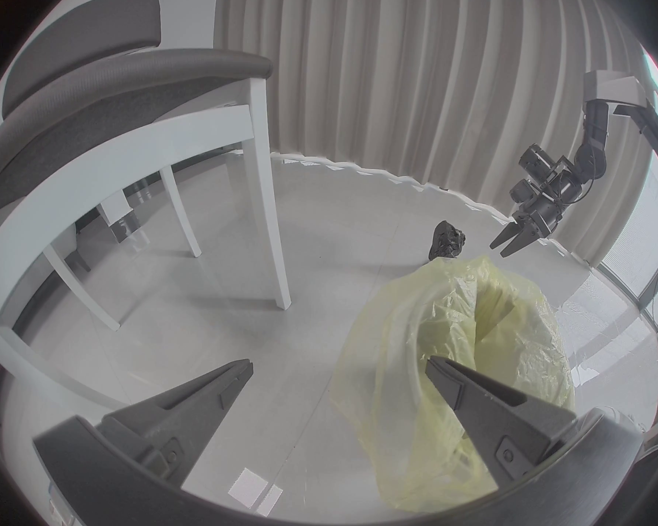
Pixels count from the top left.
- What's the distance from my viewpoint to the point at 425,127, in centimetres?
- About 91.3 cm.
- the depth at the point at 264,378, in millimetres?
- 324 mm, roughly.
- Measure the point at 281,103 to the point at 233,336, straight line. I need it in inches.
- About 60.4 in, straight-line.
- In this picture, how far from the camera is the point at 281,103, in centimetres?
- Roughly 113.7 cm from the viewpoint.
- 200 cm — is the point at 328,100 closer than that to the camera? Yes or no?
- Yes
